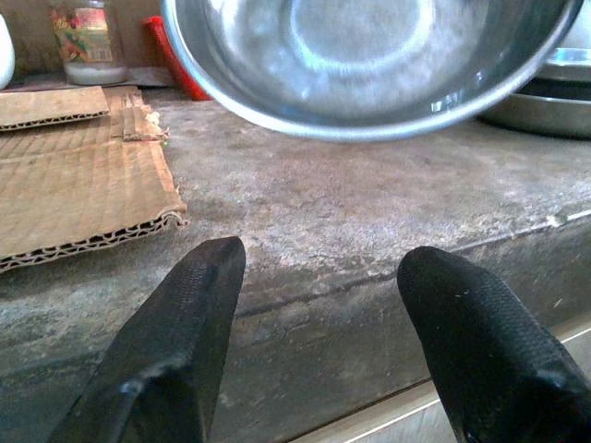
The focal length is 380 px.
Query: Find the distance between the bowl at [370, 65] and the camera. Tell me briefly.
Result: 17.1 cm from the camera.
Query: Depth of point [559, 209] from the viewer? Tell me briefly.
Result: Estimated at 17.5 cm.
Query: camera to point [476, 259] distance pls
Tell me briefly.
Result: Looks like 15.3 cm.
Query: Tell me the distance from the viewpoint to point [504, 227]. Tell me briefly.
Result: It's about 16.1 cm away.
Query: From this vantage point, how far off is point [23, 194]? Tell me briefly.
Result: The depth is 17.5 cm.
